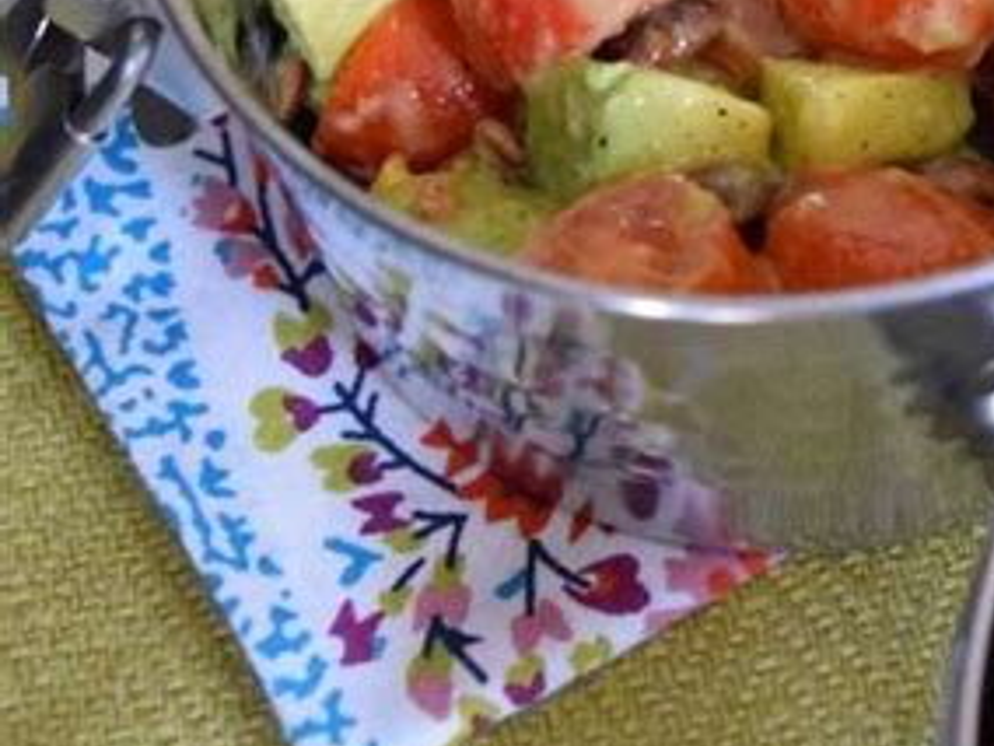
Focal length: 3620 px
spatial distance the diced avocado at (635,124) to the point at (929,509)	1.9in
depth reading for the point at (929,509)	14.3in
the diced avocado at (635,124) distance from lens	14.1in
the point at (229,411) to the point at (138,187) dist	1.2in
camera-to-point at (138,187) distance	15.3in
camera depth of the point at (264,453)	14.5in
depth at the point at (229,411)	14.6in
